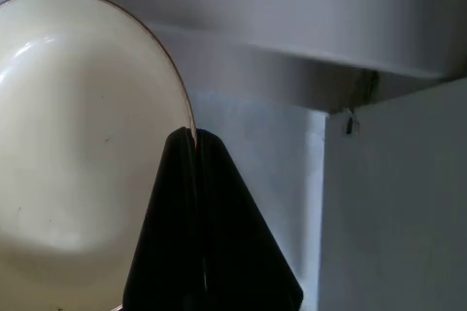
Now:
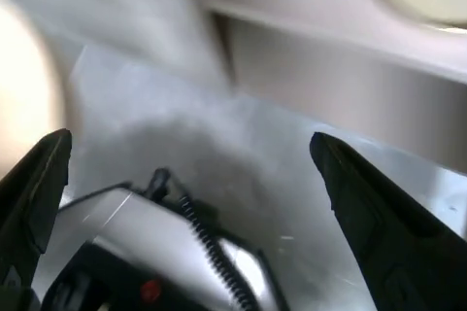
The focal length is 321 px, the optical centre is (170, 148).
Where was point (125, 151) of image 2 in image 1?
hidden
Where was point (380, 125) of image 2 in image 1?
[251, 89]
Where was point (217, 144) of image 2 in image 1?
hidden
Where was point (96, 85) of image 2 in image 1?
hidden
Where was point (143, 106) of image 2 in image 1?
hidden
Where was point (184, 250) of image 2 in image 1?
hidden
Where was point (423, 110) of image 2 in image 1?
[279, 70]
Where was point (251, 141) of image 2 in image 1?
hidden
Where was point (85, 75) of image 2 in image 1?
out of view
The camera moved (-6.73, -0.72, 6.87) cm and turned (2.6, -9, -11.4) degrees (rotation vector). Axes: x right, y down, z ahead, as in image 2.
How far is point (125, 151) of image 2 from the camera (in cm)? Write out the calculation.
Match in image 1: hidden, so can't triangulate
Depth by eye: about 76.0 cm
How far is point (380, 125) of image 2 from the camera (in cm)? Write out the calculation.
Match in image 1: (251, 89)
Lens distortion: small
Without the rotation = (251, 89) rotated by (-2.6, 9, 11.4) degrees = (316, 124)
Shift in x = 316 - 380 = -64 px
Pixels from centre = 316 - 170 = 146 px
Depth = (focal length * move right - pixels from centre * move ahead) / shift = (321 * (-6.73) - 146 * 6.87) / (-64) = (-2160.33 - 1003.02) / (-64) = -3163.35 / (-64) = 49.4 cm
